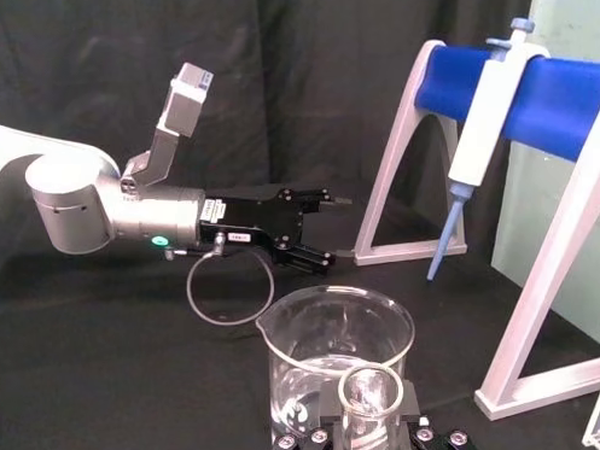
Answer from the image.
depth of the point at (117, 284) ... 22.5 in
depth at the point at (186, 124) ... 14.8 in
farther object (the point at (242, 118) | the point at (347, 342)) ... the point at (242, 118)
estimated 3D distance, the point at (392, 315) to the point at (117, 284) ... 14.9 in
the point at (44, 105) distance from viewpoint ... 31.0 in
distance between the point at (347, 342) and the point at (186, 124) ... 8.1 in
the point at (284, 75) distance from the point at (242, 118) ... 4.3 in
